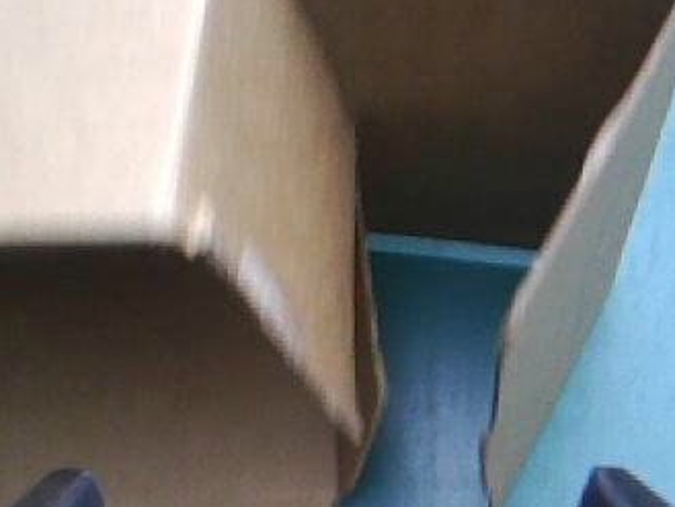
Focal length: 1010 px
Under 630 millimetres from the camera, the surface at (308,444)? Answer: yes
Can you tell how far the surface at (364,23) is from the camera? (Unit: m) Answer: About 0.254 metres from the camera.
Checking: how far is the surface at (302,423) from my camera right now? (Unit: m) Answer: It's roughly 0.363 metres from the lens.
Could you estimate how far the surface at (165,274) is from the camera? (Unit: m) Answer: Close to 0.392 metres.
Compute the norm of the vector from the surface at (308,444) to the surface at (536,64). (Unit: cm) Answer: That's roughly 16.4 centimetres.
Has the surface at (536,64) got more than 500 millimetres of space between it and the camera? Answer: no
